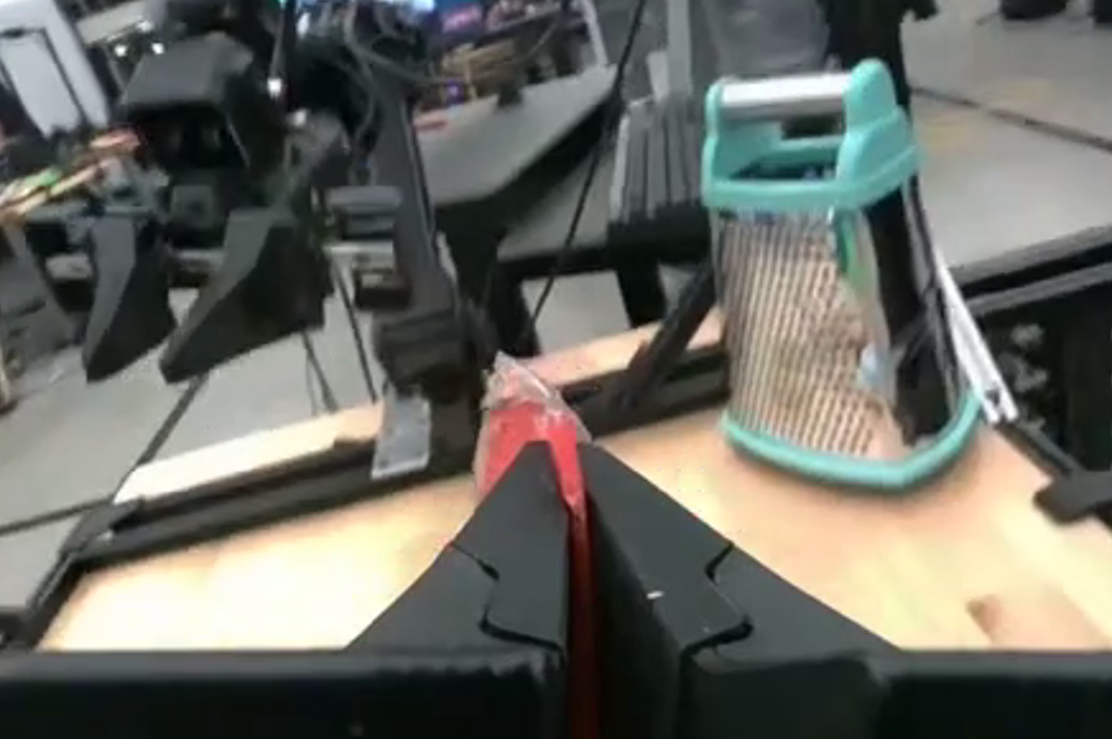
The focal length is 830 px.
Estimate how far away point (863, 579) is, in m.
0.461
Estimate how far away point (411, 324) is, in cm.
64.4
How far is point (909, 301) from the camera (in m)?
0.483
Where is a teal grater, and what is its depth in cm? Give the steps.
Location: (789, 189)
Opposite edges: (809, 77), (861, 484)
Size in the image = sqrt((861 - 809)^2 + (484 - 77)^2) = 410 px
Actual size: about 24.7 cm
Depth = focal length * actual size / size in the image = 830 * 24.7 / 410 = 50.0 cm
